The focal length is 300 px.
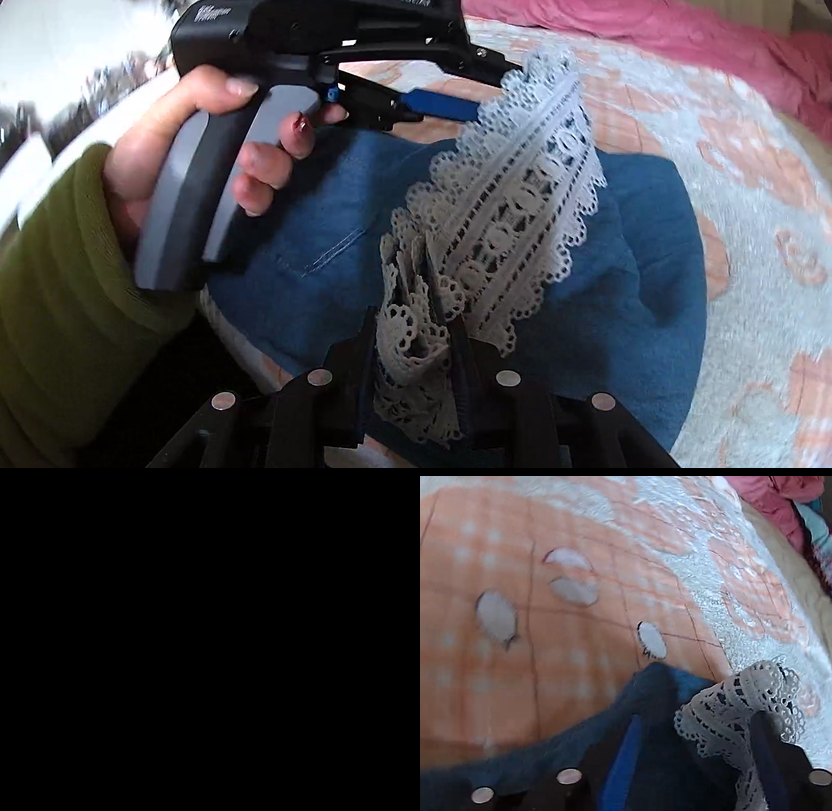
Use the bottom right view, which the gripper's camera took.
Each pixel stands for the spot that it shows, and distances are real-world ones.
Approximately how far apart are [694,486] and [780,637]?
0.324 m

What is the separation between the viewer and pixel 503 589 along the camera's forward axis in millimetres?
163

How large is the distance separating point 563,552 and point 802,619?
1.466 feet

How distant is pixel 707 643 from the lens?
0.263 m

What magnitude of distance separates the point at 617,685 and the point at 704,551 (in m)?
0.254

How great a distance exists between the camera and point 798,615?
1.543 feet

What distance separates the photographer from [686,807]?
141 mm

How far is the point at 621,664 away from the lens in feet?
0.630

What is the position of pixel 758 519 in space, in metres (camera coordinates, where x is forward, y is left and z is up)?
(0.789, -0.382, 0.380)

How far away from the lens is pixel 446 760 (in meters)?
0.101

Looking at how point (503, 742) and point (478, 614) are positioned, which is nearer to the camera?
point (503, 742)

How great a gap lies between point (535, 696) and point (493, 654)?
2.9cm

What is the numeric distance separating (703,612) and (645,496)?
16.7 centimetres

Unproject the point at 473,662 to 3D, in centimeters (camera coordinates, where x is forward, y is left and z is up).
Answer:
(13.2, 7.4, -0.9)

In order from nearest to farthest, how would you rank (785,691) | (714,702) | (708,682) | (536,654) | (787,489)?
1. (785,691)
2. (714,702)
3. (536,654)
4. (708,682)
5. (787,489)

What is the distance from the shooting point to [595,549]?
0.232 m

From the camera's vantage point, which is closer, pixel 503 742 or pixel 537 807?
pixel 537 807

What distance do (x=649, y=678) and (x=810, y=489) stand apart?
3.759ft

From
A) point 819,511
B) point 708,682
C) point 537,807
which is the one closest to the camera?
point 537,807

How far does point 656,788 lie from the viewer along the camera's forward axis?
5.53 inches

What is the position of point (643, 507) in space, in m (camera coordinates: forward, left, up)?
(0.320, -0.014, 0.155)

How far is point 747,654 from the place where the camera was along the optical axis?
298 millimetres
